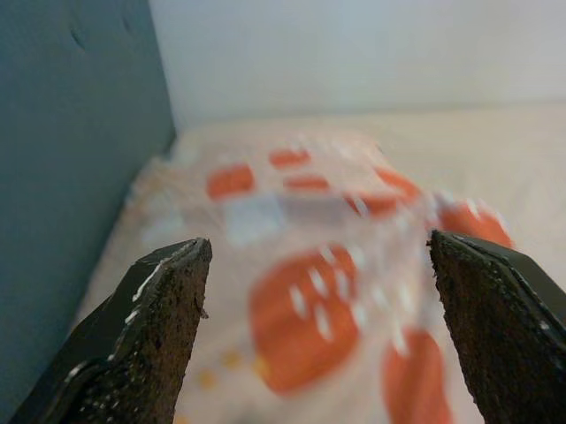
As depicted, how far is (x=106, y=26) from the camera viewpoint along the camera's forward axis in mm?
471

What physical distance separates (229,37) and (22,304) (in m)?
0.73

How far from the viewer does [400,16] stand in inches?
33.34

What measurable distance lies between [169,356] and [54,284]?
0.866 feet

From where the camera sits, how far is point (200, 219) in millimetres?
304

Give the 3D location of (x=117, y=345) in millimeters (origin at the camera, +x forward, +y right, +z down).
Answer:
(60, -28, 22)

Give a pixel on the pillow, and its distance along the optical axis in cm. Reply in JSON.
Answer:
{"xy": [328, 266], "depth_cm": 23.8}

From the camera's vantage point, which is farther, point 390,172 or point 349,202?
point 390,172

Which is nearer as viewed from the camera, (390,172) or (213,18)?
(390,172)

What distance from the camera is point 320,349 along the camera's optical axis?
210 mm

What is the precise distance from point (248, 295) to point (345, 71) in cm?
78.4

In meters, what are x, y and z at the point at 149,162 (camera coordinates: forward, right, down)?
(0.605, -0.226, -0.082)

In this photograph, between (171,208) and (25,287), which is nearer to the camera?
(25,287)

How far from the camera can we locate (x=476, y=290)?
8.2cm

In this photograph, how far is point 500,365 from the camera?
0.07m

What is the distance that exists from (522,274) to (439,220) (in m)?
0.19

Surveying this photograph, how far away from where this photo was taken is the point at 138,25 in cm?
66.0

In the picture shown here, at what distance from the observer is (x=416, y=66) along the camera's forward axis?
91.1 cm
